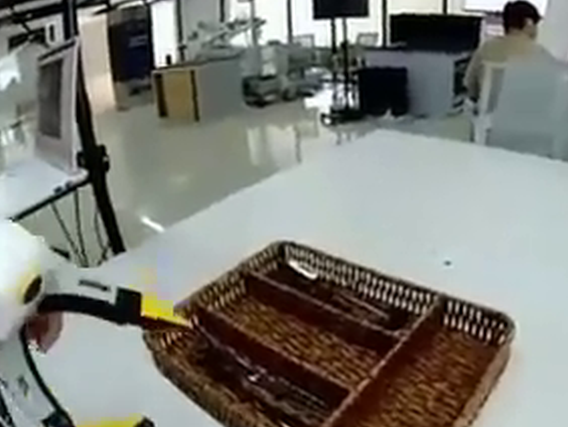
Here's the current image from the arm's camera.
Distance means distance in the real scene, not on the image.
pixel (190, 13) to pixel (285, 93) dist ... 2.4 m.
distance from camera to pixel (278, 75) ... 5.7 m.
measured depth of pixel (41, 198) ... 0.7 m.
